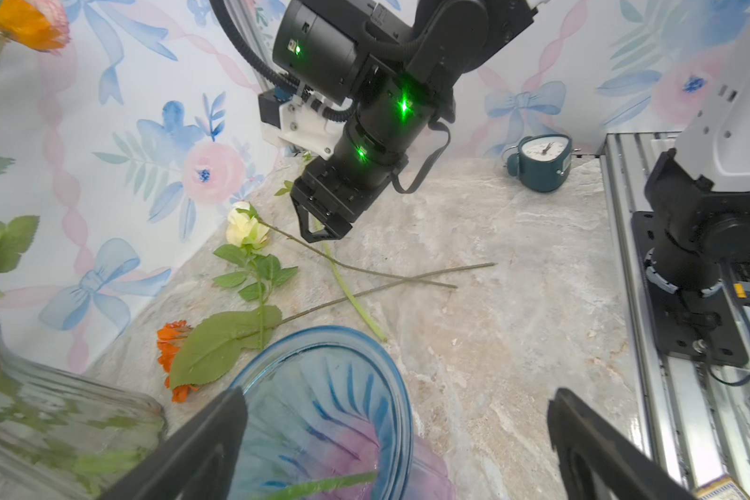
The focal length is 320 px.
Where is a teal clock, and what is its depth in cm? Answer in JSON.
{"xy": [539, 161], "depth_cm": 49.8}
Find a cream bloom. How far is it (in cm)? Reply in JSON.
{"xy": [247, 231], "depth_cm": 55.8}
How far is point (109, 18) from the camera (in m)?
0.486
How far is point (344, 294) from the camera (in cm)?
46.6
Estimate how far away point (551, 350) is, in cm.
35.2
